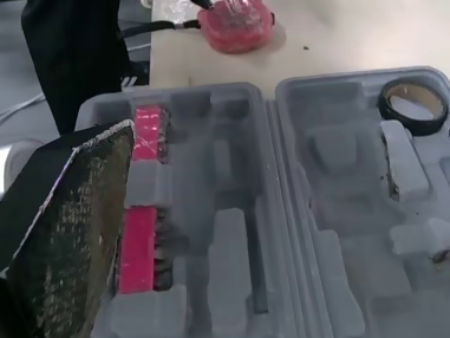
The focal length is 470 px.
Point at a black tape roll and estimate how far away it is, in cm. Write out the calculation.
Pixel: (410, 89)
Endpoints: (382, 88), (443, 122)
Apparent size = √((443 - 382)² + (122 - 88)²) = 70 px
Actual size ≈ 4.4 cm
Depth = focal length · actual size / apparent size = 470 · 4.4 / 70 = 29.5 cm
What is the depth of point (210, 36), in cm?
37.6
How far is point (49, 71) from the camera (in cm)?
94.0
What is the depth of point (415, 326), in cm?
21.5
